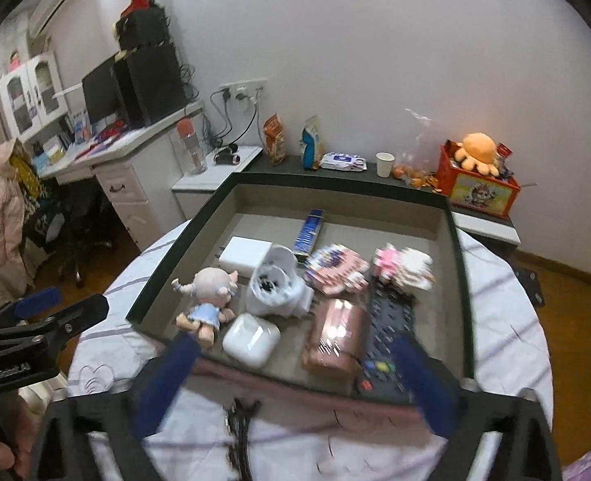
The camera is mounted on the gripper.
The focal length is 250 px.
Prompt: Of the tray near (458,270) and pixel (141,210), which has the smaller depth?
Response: the tray near (458,270)

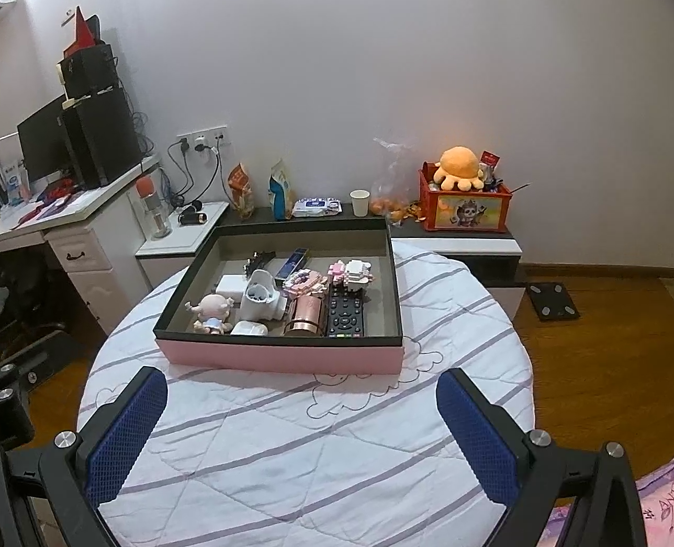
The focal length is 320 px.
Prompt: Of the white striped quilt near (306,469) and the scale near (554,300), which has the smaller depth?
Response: the white striped quilt

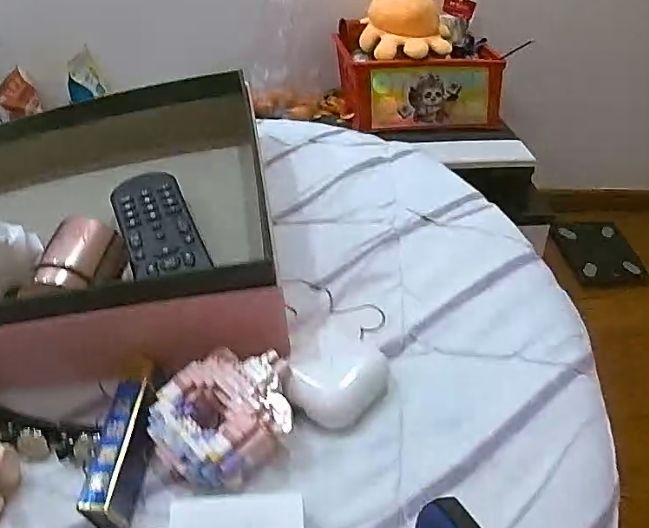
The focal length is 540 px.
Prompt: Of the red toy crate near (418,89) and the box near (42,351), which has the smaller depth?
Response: the box

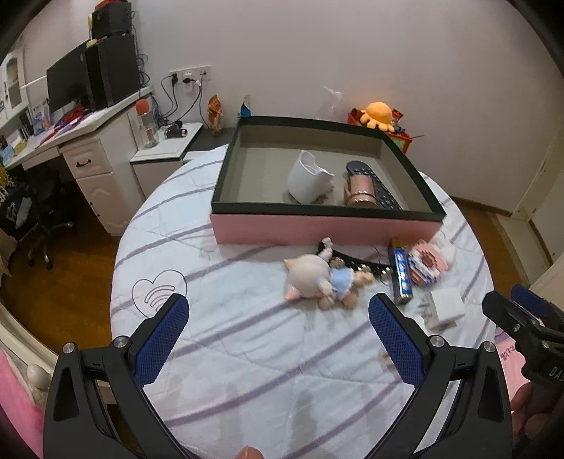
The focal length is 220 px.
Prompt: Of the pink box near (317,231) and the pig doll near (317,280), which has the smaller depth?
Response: the pig doll

